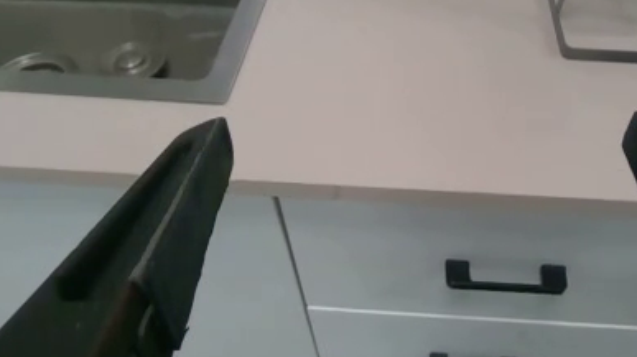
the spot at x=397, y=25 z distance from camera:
0.417 metres
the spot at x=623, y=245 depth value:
0.372 metres
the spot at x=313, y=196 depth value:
0.336 metres
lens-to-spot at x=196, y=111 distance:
0.373 metres
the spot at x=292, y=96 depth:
0.373 metres
